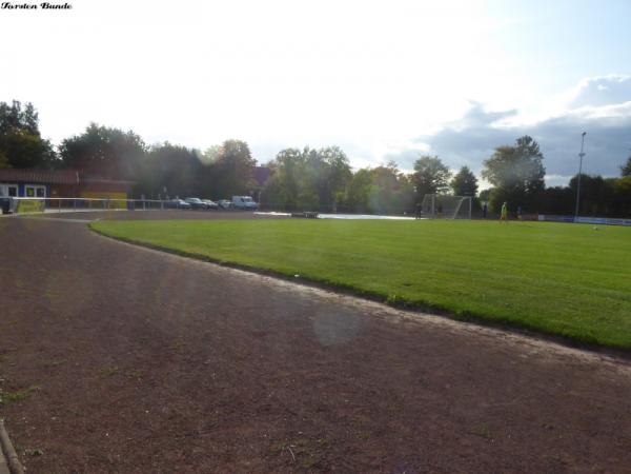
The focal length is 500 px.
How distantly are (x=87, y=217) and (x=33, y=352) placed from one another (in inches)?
1376

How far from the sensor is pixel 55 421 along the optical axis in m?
4.26

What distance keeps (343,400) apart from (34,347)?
4.05 metres

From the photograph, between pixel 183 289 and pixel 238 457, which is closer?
pixel 238 457

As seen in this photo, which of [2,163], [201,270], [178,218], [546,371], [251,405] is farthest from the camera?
[2,163]

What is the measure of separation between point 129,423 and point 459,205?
214 feet

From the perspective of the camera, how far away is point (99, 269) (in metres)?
12.7

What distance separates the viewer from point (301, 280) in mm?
11695

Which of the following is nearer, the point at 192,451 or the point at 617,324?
the point at 192,451

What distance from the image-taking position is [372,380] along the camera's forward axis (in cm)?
538

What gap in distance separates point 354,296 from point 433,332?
108 inches

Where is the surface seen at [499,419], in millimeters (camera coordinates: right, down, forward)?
(1652, 1643, 4516)

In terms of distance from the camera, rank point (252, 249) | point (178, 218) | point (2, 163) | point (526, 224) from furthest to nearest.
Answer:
point (2, 163), point (526, 224), point (178, 218), point (252, 249)

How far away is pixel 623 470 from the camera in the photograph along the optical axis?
12.3 feet

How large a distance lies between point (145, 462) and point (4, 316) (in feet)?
17.6

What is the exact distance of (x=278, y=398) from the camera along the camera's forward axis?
4844mm

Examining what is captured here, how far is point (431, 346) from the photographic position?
22.2ft

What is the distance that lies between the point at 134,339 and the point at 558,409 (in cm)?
510

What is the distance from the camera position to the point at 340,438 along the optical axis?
407 centimetres

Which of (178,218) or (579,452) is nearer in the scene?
(579,452)

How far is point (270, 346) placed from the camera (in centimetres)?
656

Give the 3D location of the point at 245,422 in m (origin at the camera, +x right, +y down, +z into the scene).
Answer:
(-0.60, 1.59, 4.31)

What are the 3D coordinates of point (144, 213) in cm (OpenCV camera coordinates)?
(-1674, -232, 4912)
